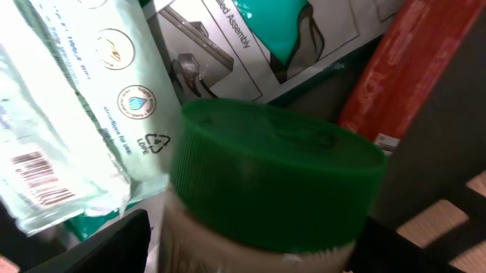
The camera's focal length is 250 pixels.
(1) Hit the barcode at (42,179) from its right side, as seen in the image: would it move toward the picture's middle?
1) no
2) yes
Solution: 1
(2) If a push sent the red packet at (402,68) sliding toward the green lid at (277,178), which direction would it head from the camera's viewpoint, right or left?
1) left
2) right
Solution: 1
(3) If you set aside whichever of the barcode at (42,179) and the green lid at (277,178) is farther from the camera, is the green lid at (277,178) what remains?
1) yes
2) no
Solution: 1
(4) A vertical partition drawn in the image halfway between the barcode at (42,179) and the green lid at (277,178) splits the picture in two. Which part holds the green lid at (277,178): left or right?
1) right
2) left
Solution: 1
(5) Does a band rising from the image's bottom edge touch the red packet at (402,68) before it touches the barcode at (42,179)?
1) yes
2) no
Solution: 2
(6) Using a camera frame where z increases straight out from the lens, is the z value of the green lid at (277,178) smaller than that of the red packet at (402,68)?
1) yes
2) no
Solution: 1
